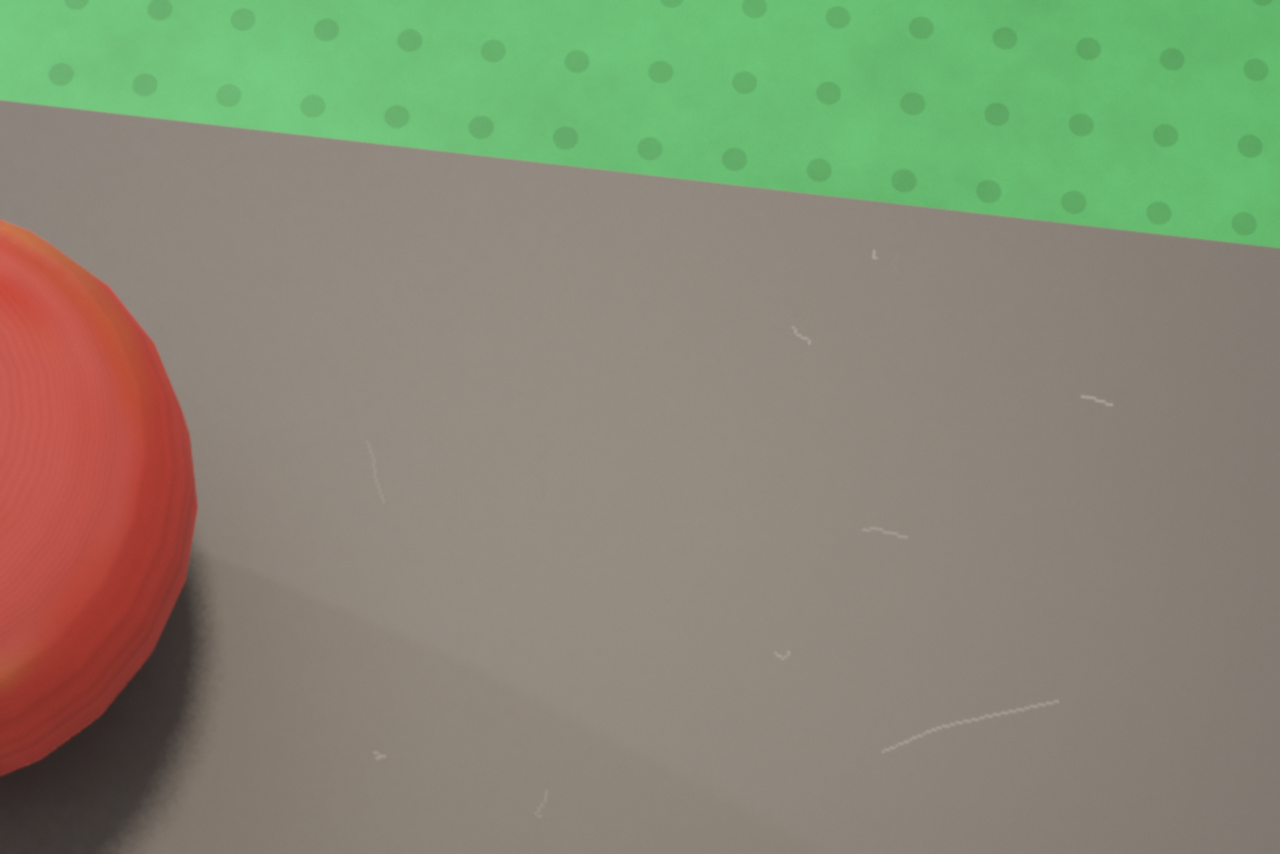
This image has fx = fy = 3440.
**Question:** Not the pixel distance, the real one: how far is the spot at <1001, 788> from the spot at <927, 835>? Give it in cm. Tell me briefly.
**Answer:** approx 1.3 cm

**Question:** Order the spot at <271, 114> and the spot at <927, 835> by distance to the camera: which is closest? Answer in a sentence.
**Answer:** The spot at <927, 835> sits closer.

**Question:** depth of the spot at <1001, 788>
Give it in cm. Tell me briefly.
**Answer:** Estimated at 48.9 cm.

**Question:** Tell me the distance between the spot at <478, 472> and the spot at <847, 695>. Give it in cm. Tell me briefly.
**Answer:** Roughly 6.3 cm in a straight line.

